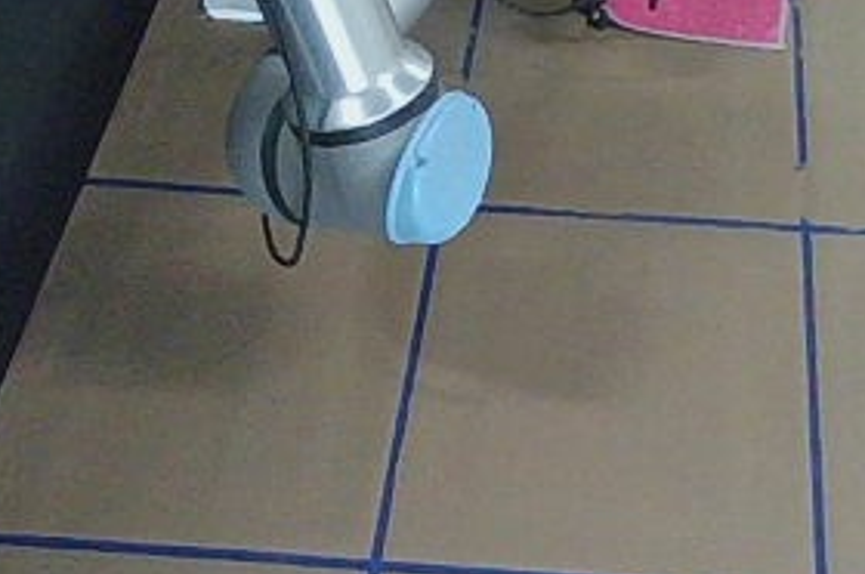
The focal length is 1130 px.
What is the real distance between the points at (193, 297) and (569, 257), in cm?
39.7
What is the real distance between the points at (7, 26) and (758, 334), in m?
0.887
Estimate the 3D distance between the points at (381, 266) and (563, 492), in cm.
32.2
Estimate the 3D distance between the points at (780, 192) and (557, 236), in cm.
25.4
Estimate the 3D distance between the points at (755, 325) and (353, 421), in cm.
41.4
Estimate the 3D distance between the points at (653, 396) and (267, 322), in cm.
40.3
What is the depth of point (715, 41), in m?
1.390
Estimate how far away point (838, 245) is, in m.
1.222
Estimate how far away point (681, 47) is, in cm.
139.0
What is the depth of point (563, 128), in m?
1.315
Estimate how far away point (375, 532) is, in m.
1.037
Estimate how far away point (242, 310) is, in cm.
117.4
